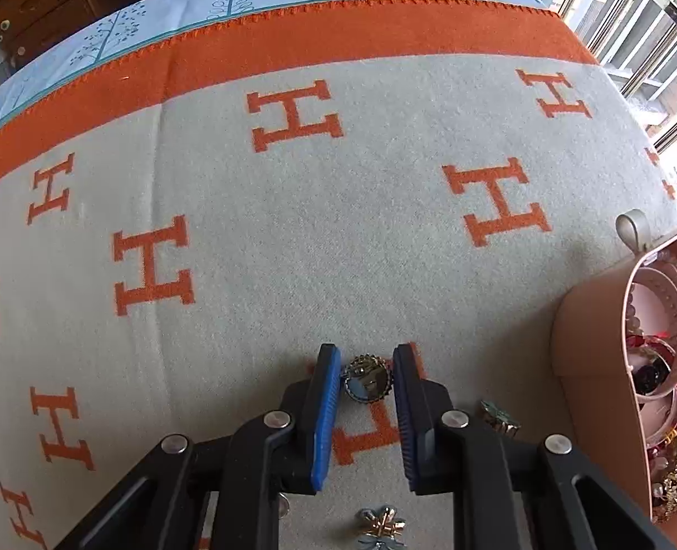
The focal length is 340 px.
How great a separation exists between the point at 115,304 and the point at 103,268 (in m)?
0.022

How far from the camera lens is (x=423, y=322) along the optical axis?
0.454 ft

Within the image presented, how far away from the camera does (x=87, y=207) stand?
0.157m

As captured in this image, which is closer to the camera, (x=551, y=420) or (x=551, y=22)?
(x=551, y=420)

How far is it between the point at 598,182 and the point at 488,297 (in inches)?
4.39

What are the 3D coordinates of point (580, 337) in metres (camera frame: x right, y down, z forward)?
(0.097, 0.027, 0.111)

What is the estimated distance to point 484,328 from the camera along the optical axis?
137 millimetres

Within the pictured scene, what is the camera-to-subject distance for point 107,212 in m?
0.155

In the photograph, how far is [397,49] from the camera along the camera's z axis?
0.597ft

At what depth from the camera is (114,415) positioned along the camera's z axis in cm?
12.8

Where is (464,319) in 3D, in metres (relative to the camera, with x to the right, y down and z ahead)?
(0.053, 0.019, 0.138)

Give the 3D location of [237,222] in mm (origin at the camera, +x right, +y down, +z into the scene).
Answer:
(-47, -23, 151)

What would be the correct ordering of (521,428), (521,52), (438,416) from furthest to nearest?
(521,52) → (521,428) → (438,416)

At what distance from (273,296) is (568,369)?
0.132 m

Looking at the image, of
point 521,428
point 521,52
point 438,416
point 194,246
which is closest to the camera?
point 438,416

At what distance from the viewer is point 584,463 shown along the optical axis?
54mm

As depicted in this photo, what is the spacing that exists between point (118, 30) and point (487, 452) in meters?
0.393

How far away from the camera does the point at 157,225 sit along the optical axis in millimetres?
152

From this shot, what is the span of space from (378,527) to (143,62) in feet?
1.039

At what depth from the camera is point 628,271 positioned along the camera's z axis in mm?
93

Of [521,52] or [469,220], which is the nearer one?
[469,220]

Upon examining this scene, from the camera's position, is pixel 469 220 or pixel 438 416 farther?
pixel 469 220

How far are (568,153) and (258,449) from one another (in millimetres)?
212
